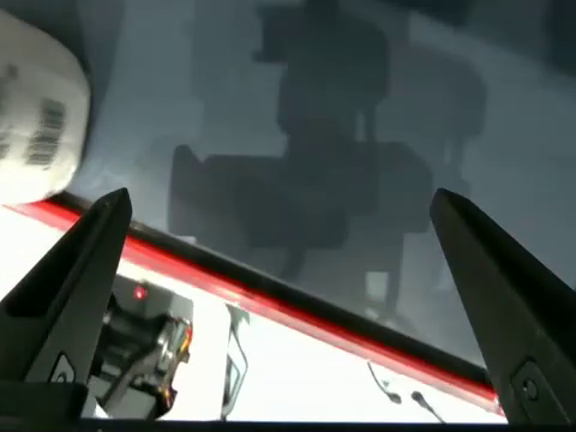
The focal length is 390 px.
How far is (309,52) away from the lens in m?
0.17

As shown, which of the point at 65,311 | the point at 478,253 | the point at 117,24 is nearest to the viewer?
the point at 65,311

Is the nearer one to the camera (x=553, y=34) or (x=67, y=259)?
(x=67, y=259)

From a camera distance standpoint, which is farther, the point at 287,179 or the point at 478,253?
the point at 287,179

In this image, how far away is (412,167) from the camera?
0.18 m

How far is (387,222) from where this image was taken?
0.598 feet

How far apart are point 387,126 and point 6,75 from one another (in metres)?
0.15

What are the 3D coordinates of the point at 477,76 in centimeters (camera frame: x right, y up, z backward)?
(8.0, 6.0, -17.6)

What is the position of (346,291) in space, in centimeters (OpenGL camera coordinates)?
(2.6, -3.5, -18.7)

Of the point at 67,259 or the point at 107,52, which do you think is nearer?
the point at 67,259

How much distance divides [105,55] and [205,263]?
0.347 ft

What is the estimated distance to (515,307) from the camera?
8.7 cm

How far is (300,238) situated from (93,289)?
0.11m

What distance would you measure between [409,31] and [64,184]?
167 millimetres

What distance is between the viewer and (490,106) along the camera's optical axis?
0.18m

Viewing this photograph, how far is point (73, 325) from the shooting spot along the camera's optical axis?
79 millimetres

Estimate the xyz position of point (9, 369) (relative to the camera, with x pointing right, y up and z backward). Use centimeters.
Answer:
(-4.6, -2.5, -6.0)

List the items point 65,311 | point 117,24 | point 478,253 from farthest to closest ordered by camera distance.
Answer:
point 117,24
point 478,253
point 65,311

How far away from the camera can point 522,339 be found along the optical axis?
0.09 m

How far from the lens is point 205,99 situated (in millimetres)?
172

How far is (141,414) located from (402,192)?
0.92 metres

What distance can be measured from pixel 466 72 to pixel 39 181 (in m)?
0.18

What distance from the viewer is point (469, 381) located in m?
0.20
